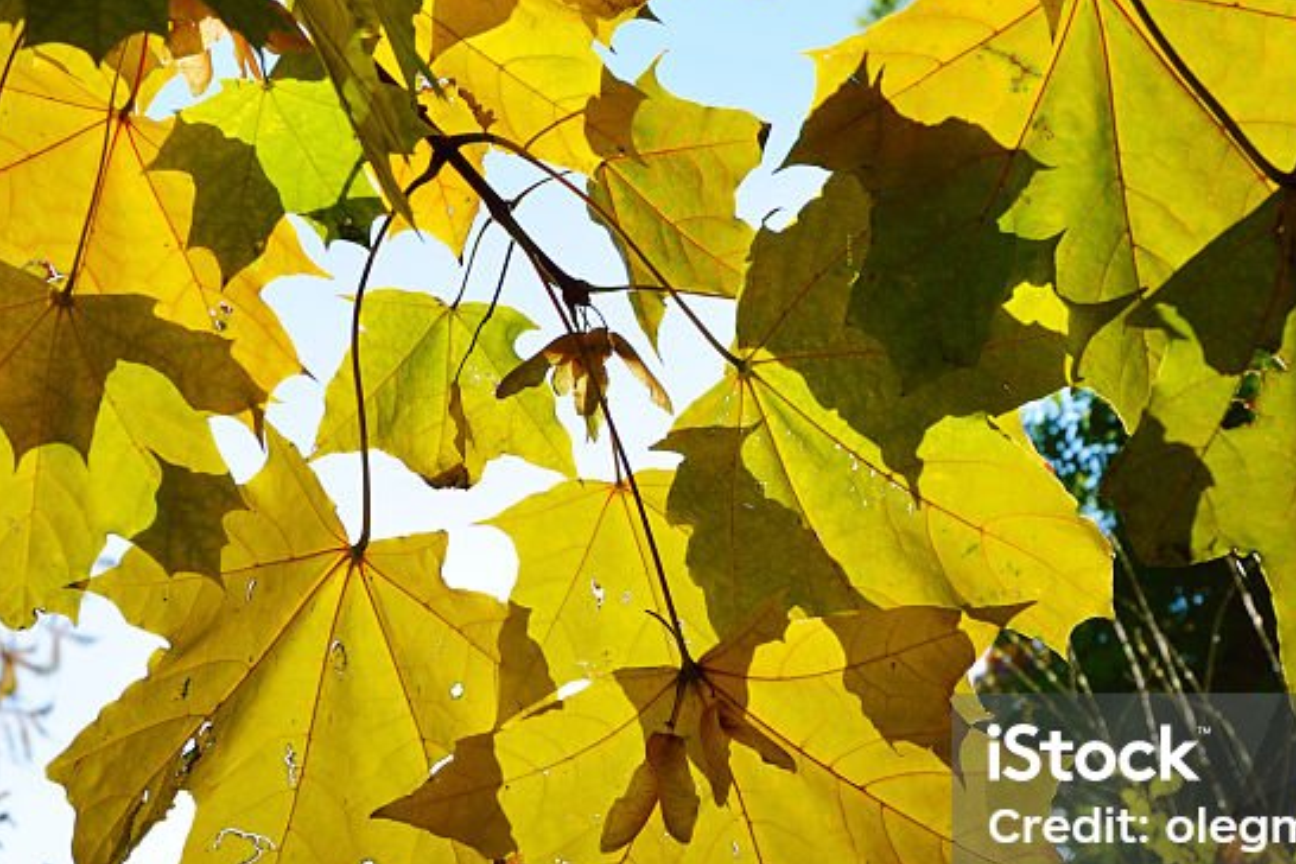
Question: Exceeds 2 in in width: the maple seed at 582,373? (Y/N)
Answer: N

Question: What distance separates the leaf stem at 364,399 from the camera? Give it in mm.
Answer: around 533 mm

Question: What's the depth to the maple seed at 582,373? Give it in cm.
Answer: around 48.9 cm

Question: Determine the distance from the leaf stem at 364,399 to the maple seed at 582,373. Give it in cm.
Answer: around 7.5 cm

